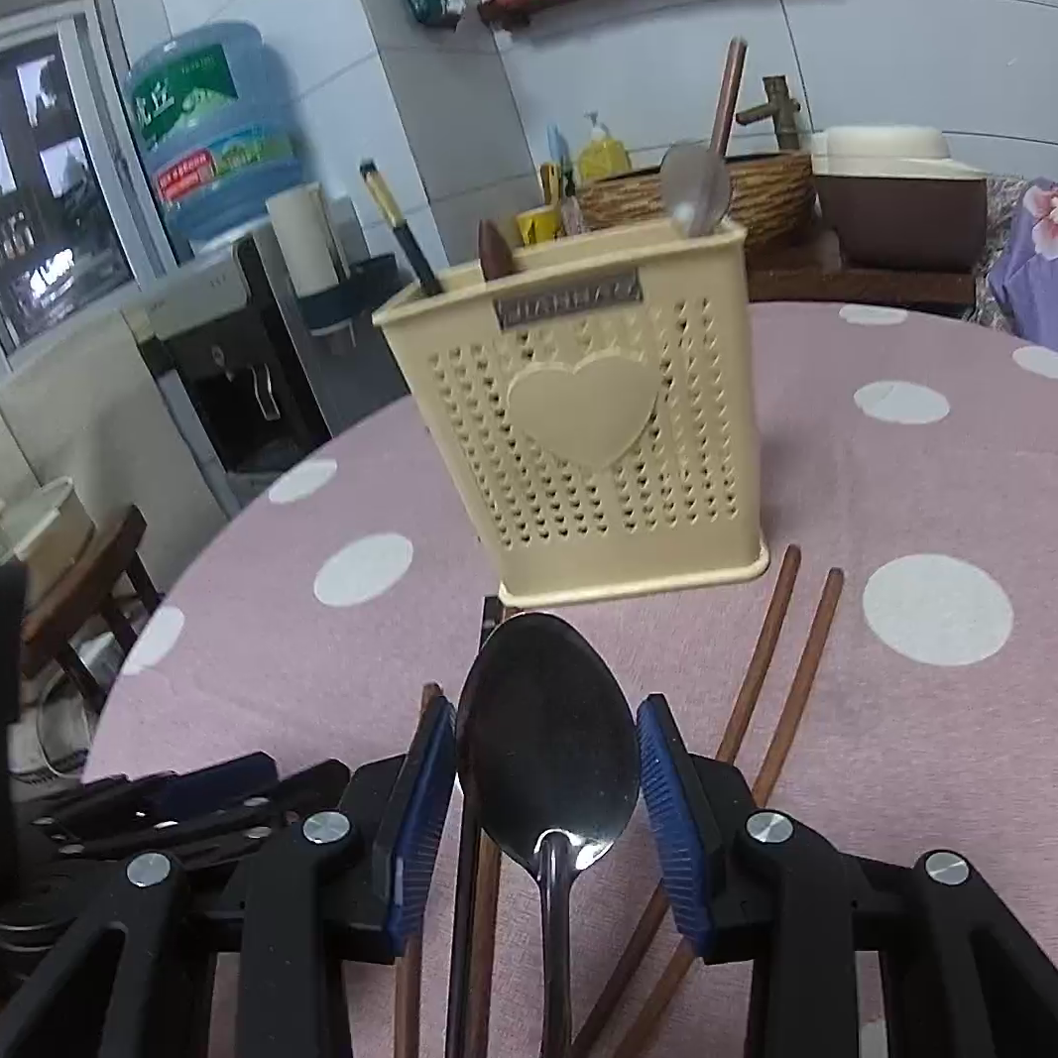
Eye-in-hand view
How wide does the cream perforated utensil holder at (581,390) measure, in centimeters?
About 12.8 centimeters.
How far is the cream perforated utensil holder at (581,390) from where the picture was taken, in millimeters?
About 222 millimeters from the camera.
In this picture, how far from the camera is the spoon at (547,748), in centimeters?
Depth: 11.0 centimeters.
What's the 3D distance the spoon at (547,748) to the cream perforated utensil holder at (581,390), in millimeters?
I'd say 150 millimeters.
